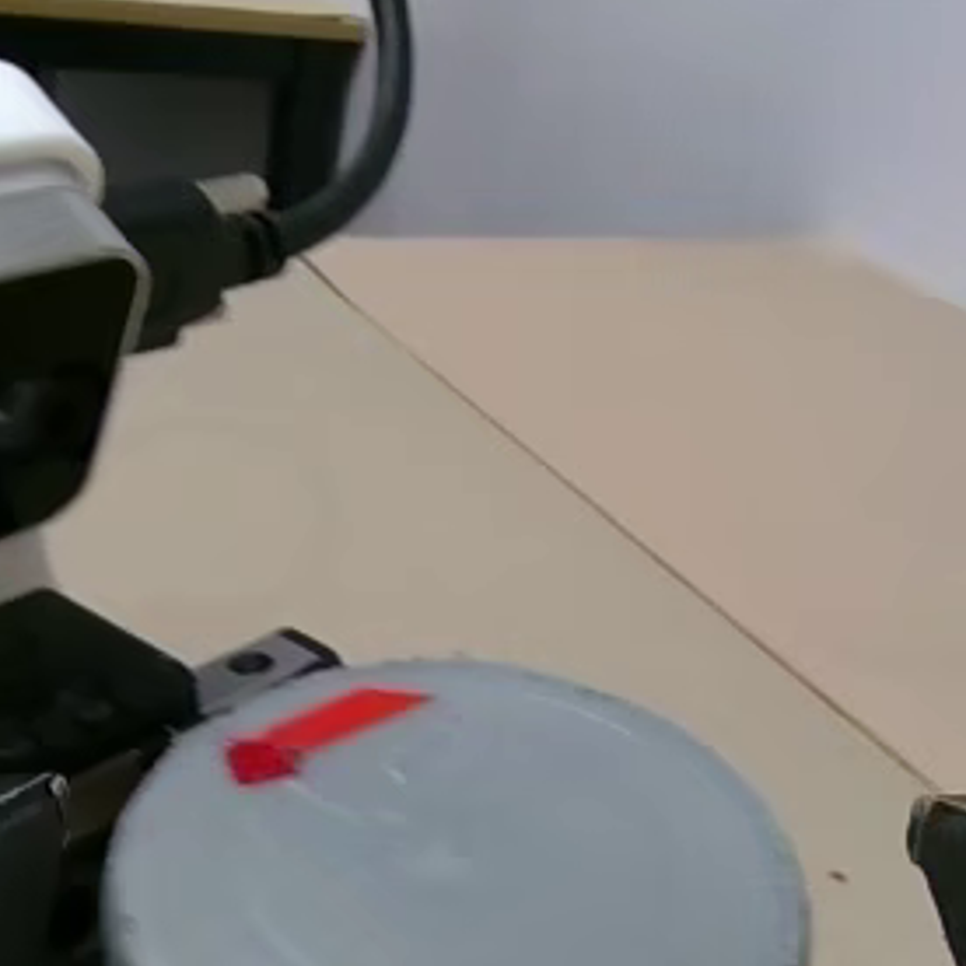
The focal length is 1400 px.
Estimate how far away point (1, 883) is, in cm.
8.6
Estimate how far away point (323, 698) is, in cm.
11.4
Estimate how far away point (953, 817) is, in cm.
9.6
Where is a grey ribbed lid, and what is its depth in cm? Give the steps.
Position in the image: (456, 915)
Edge pixels: (110, 950), (806, 950)
Apparent size = 806 - 110 = 696 px
Real size ≈ 4.7 cm
Depth = focal length · real size / apparent size = 1400 · 4.7 / 696 = 9.5 cm
